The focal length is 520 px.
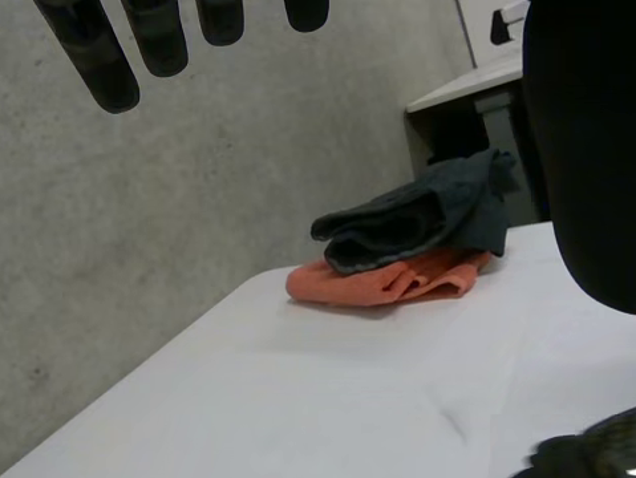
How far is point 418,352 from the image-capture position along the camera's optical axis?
0.519 m

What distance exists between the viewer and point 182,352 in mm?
753

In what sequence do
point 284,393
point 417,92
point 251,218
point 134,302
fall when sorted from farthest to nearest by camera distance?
1. point 417,92
2. point 251,218
3. point 134,302
4. point 284,393

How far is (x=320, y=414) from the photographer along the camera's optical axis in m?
0.476

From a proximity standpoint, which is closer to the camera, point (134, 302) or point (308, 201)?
point (134, 302)

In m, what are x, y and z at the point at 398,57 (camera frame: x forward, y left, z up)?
(1.788, -0.281, 0.629)

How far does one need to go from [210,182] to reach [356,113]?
64.4cm

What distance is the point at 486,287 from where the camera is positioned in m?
0.597

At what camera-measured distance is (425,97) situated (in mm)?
1810

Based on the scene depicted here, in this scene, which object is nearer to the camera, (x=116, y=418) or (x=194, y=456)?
(x=194, y=456)

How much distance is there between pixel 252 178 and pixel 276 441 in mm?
667

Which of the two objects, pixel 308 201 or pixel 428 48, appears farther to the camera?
pixel 428 48

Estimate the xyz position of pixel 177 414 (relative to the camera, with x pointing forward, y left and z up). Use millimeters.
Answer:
(576, 154, -193)

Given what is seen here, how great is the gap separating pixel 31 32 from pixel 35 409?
49.8 cm

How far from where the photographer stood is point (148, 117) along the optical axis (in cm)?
85.1

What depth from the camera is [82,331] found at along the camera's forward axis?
0.706 metres

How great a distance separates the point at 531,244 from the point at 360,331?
25.0cm

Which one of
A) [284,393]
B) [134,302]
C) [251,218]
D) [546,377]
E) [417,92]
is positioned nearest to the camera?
[546,377]

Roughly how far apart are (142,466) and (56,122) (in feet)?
1.569

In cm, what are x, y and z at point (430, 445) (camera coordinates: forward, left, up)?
(39.0, -8.4, -15.4)

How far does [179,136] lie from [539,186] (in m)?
1.269

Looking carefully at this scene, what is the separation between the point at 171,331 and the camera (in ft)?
2.720

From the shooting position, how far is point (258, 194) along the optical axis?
105.5cm
